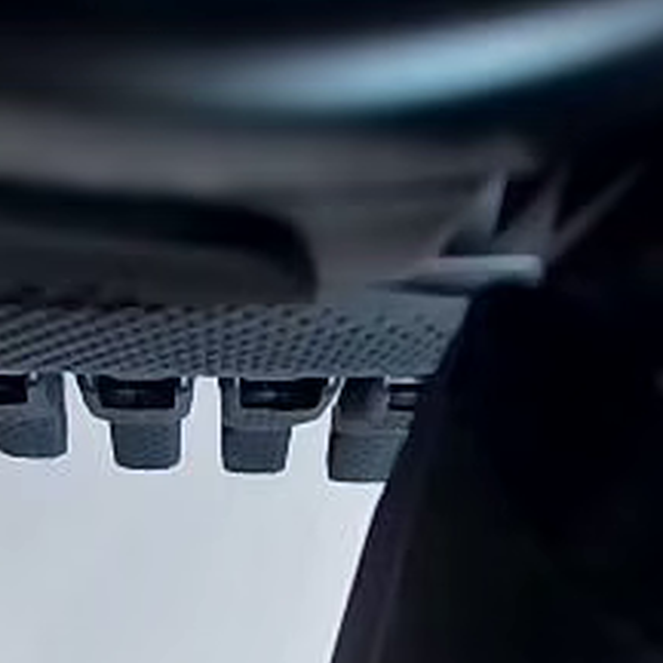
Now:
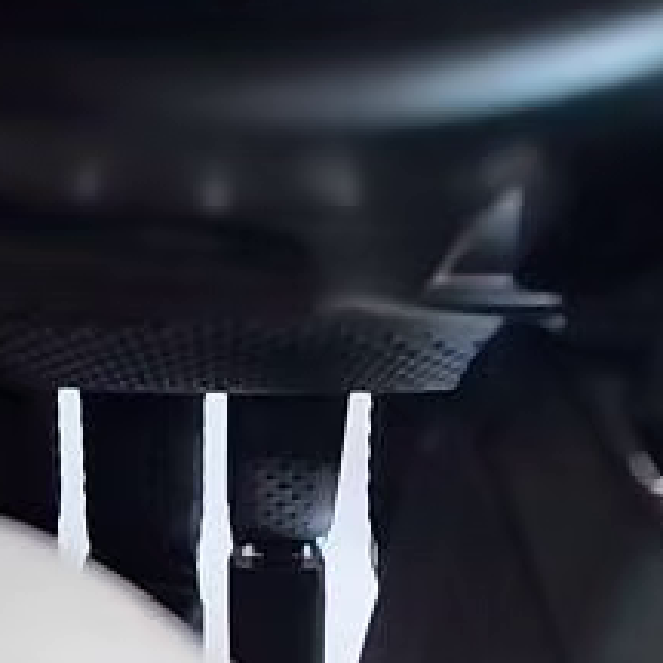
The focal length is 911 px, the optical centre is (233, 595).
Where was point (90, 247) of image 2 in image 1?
on the gripper
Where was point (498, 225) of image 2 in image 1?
on the gripper
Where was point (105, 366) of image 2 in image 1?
on the gripper
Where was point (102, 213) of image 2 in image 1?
on the gripper
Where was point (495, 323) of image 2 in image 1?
on the gripper
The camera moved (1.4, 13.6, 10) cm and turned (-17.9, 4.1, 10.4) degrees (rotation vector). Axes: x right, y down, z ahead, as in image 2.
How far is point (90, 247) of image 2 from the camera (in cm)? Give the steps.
In image 1: it moves with the camera, so can't triangulate
Depth ~ 5.6 cm
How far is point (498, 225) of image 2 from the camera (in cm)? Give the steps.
In image 1: it moves with the camera, so can't triangulate
Depth ~ 5.1 cm
